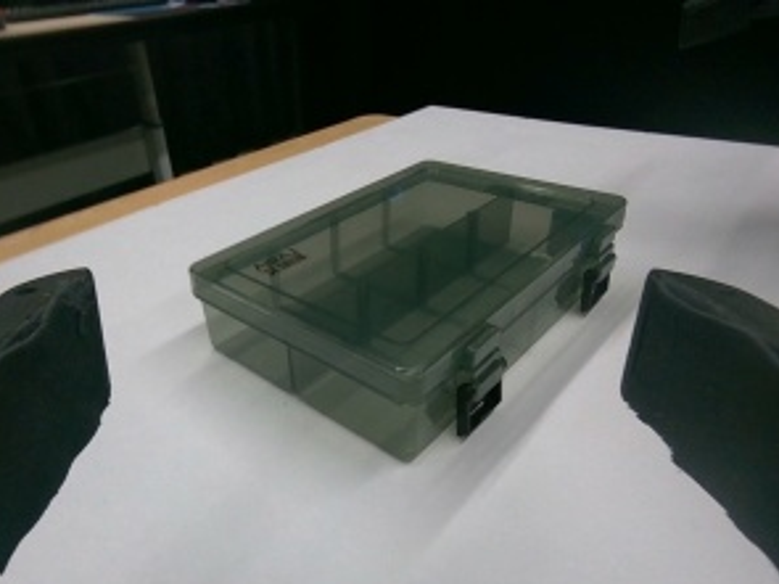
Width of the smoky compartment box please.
204 mm

